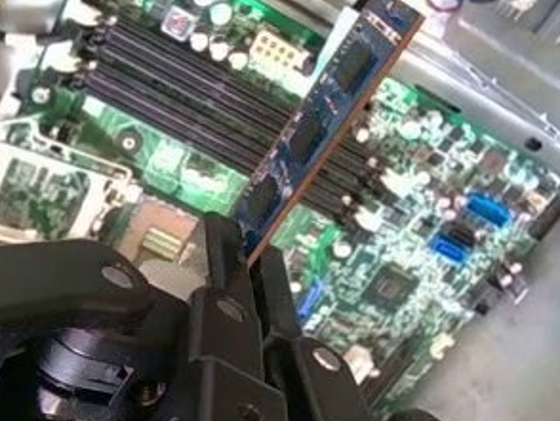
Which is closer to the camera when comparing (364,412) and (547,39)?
(364,412)

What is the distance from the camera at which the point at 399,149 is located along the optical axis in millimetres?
353

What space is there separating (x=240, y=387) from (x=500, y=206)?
11.33 inches

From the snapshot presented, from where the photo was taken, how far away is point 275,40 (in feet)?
1.040

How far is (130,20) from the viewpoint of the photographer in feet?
1.039

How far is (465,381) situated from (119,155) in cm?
20.3

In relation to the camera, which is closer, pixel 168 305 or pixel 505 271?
pixel 168 305

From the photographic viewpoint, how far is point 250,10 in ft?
1.057

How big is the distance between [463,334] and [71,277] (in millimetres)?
323

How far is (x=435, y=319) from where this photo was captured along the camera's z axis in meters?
0.392

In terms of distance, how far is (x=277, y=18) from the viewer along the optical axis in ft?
1.060

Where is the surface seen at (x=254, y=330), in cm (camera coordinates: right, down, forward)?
(-0.4, 2.0, 12.4)

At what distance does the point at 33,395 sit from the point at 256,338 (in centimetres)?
3.7

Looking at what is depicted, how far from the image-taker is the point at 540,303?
359 millimetres

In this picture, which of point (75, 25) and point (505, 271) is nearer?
point (75, 25)

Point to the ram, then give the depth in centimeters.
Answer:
(332, 100), 15.4 centimeters

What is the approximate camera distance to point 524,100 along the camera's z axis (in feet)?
0.835

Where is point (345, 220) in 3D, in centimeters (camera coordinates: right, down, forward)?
(2.9, 0.5, 34.9)
